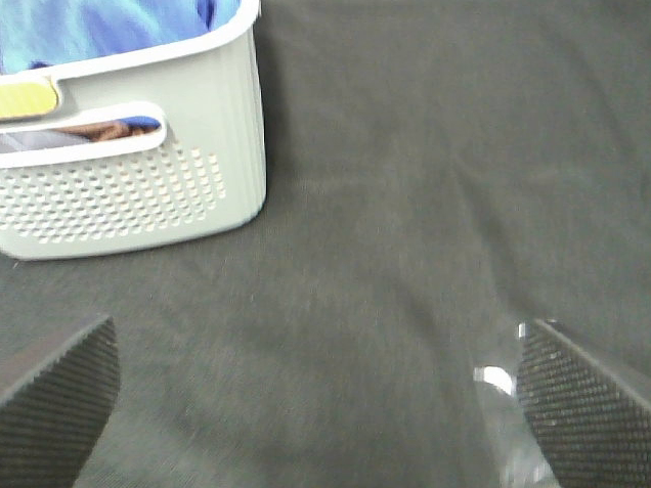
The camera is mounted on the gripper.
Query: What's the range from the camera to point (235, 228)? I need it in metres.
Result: 0.450
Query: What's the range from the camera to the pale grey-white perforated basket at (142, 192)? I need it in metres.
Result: 0.370
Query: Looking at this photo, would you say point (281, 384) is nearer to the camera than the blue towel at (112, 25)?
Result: yes
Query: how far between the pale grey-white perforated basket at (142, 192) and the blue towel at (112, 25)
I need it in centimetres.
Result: 19.6
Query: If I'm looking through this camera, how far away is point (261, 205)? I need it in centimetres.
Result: 45.6
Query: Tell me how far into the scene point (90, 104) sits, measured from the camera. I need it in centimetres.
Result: 29.5
